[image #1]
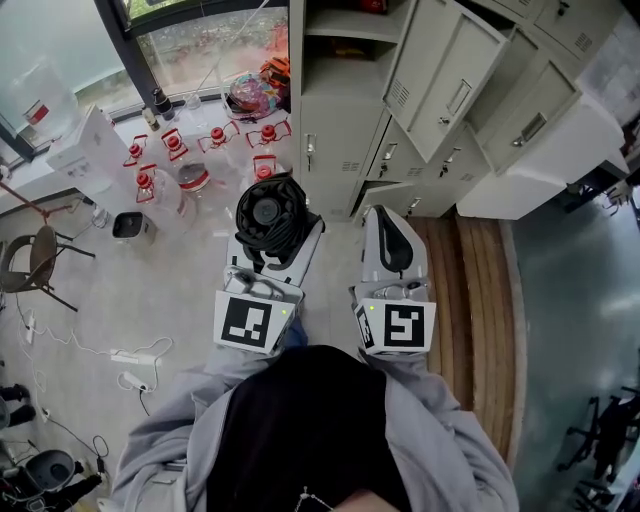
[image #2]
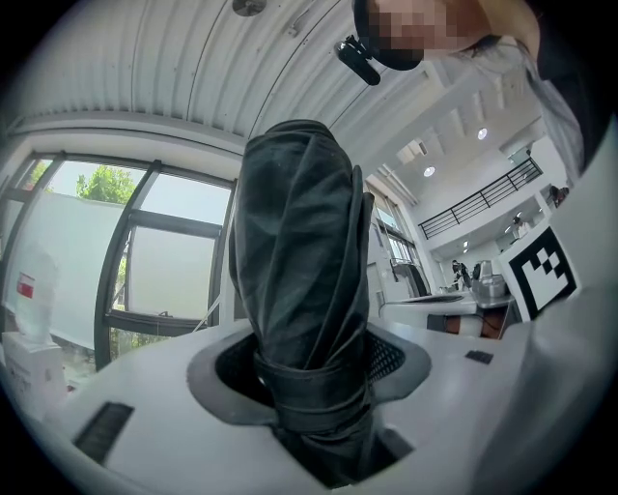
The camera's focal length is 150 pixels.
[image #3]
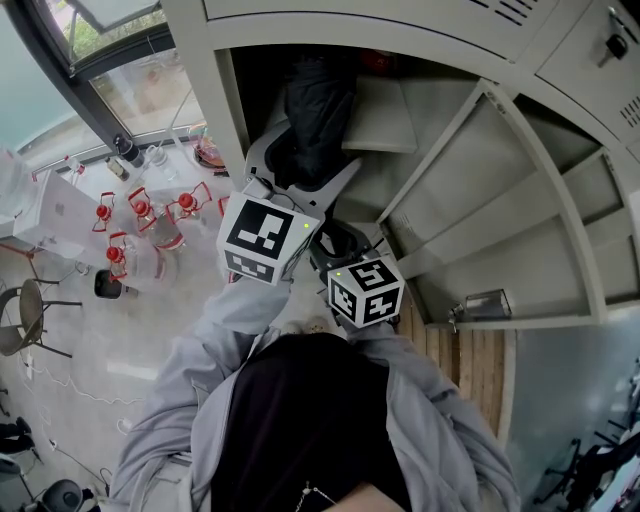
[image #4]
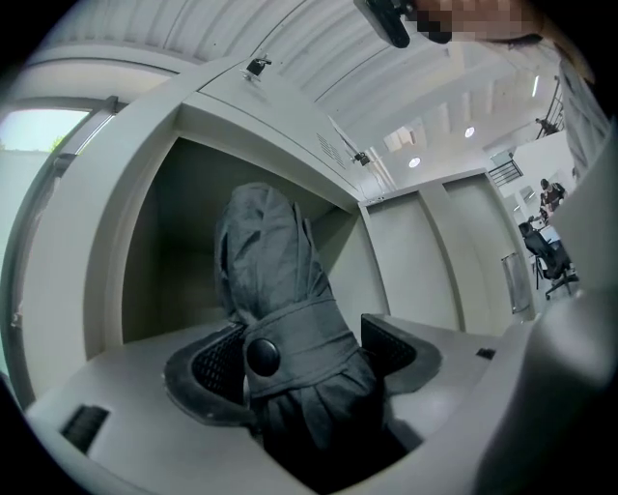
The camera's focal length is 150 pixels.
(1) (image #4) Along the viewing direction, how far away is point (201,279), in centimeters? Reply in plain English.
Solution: Close to 35.1 cm.
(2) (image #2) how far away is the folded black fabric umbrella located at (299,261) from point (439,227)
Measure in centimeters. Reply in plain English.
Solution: Straight line: 632.4 cm.
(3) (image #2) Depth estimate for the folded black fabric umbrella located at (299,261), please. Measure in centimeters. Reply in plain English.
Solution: Maybe 7.4 cm.
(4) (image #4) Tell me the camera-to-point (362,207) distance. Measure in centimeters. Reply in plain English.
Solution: I'd estimate 21.7 cm.
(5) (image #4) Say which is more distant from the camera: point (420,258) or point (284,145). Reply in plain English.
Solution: Point (420,258) is farther.
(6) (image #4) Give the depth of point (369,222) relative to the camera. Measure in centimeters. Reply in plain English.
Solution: Looks like 20.8 cm.
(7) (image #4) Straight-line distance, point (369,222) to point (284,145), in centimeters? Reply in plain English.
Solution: That's roughly 15.5 cm.
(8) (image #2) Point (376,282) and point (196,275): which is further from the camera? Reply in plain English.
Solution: Point (196,275) is farther.
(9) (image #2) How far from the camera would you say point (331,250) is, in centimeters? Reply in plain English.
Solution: Its depth is about 7.6 cm.
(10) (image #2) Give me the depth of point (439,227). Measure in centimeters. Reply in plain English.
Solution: The camera is 421.4 cm from point (439,227).
